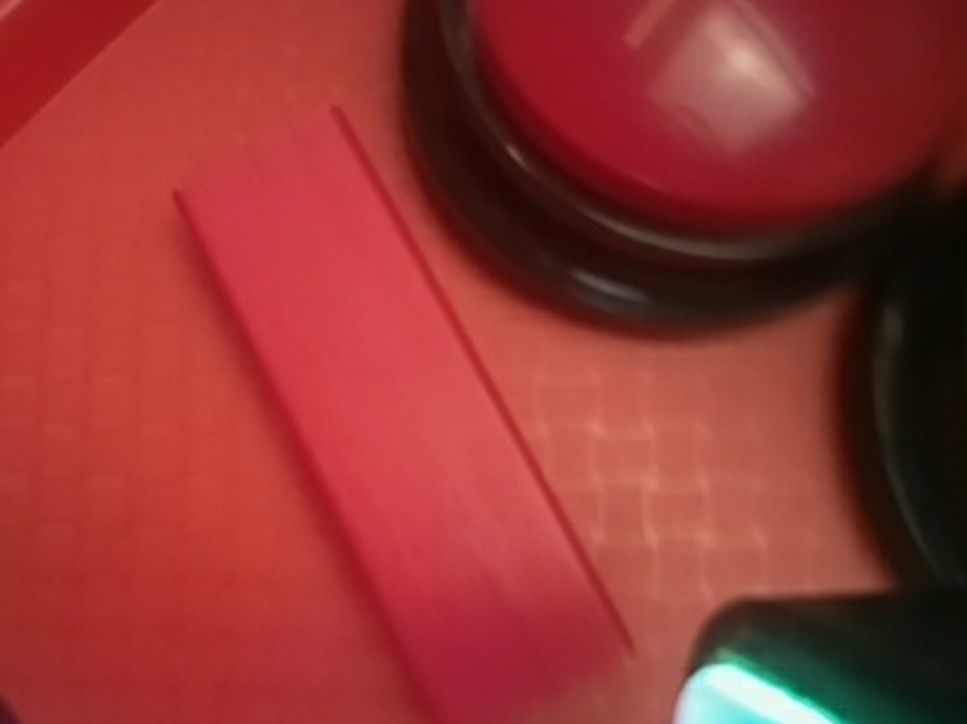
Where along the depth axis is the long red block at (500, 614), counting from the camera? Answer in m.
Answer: 0.115 metres
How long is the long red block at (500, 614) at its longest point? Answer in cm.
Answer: 8.9 centimetres
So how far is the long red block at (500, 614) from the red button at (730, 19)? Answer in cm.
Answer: 8.2 centimetres
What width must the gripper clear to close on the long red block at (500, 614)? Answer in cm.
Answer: 2.7 centimetres
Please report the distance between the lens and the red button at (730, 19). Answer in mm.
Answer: 103 millimetres
